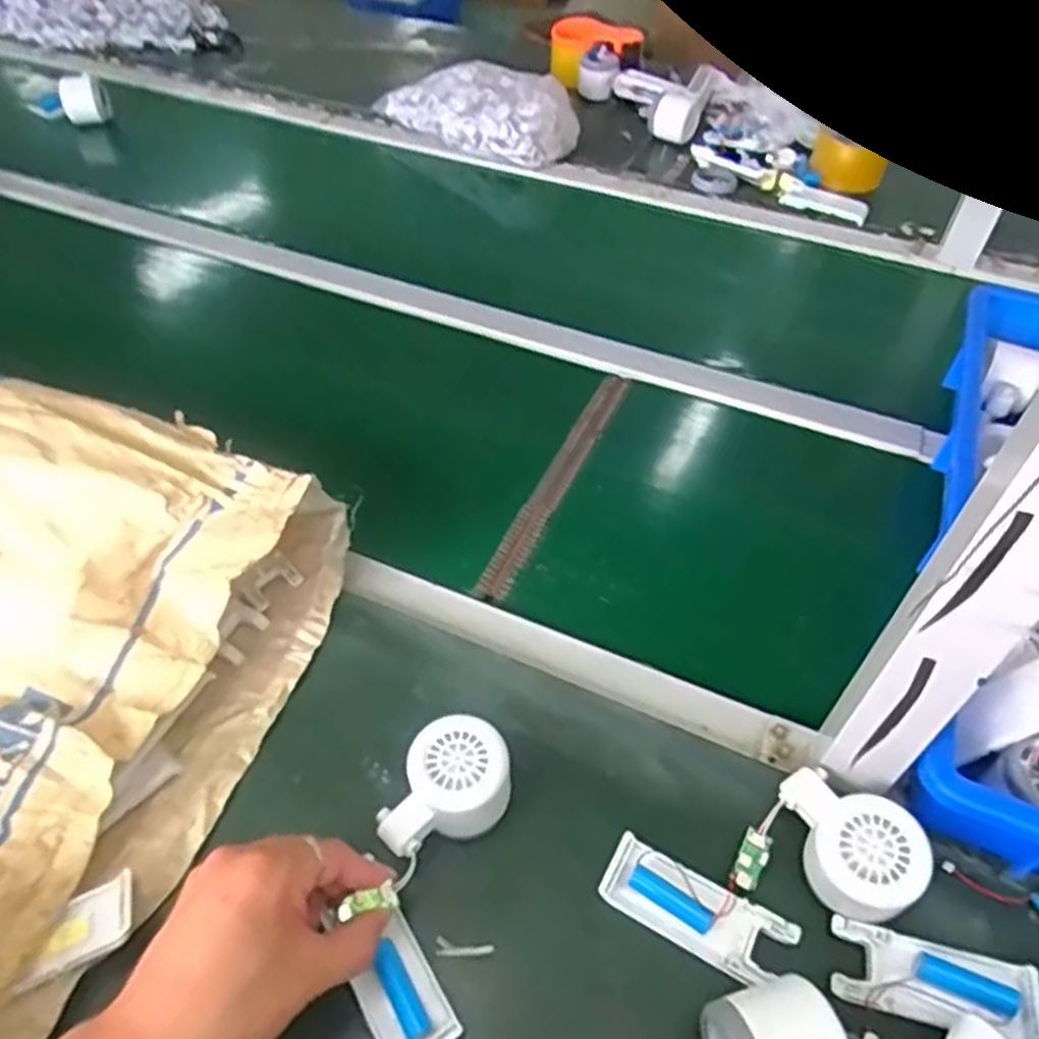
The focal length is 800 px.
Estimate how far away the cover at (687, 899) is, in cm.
43.4
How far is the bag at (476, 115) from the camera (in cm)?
110.0
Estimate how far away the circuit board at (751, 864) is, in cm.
44.8
